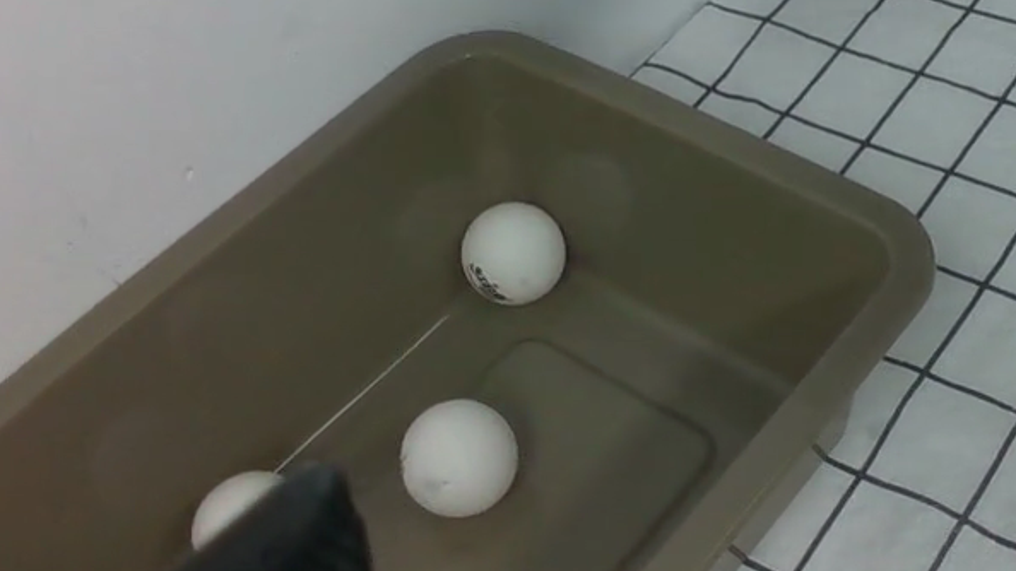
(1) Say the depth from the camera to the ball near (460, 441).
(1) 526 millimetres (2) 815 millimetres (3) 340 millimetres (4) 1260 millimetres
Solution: 1
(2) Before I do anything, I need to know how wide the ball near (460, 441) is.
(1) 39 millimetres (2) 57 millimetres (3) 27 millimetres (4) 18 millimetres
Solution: 1
